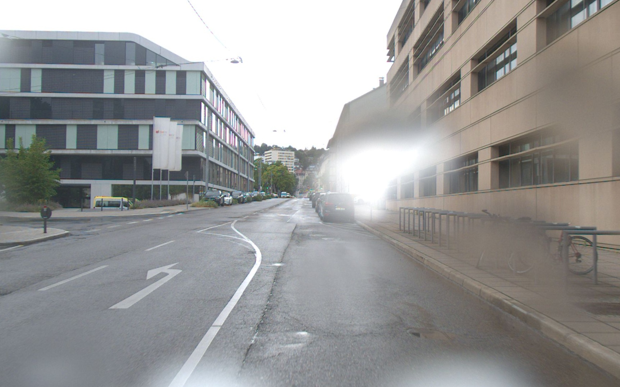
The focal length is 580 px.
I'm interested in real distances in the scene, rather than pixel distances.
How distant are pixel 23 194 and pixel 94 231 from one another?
88.5ft

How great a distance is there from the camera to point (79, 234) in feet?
71.3

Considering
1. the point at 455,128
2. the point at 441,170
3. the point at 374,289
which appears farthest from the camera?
the point at 441,170

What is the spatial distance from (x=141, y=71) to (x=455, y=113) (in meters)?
56.6

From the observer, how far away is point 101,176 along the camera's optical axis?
77.0 meters

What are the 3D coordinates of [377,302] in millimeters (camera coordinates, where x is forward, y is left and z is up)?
(8342, -976, -1500)

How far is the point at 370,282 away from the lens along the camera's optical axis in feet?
33.2

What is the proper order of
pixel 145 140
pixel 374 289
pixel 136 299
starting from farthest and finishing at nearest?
pixel 145 140
pixel 374 289
pixel 136 299

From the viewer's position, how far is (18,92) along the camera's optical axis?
7712 cm

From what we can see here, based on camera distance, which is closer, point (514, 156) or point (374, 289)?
point (374, 289)

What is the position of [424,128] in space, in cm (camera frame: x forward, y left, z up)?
(3797, -752, 406)

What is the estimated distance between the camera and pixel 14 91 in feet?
253

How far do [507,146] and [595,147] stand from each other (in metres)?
8.64

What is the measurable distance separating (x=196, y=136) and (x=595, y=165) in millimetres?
63142

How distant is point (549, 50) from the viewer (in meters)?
18.3

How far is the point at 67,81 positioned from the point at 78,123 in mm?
6327

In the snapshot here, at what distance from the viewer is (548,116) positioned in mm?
18247

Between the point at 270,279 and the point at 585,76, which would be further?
the point at 585,76

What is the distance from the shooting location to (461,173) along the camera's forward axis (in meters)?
32.1

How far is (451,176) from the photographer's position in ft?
106

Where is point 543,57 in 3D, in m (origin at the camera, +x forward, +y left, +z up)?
(18.64, -7.59, 4.22)

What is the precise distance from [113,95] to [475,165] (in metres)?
61.2
